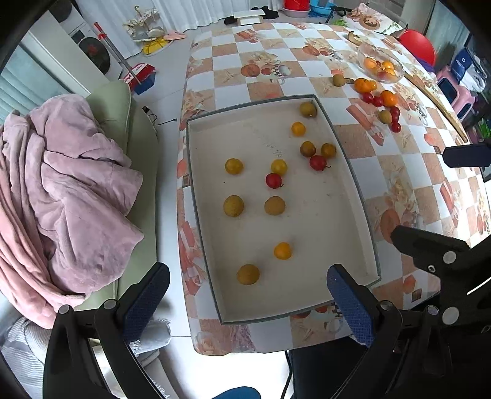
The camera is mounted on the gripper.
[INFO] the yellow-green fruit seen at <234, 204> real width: 0.026 metres
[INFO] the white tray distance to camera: 0.239 metres
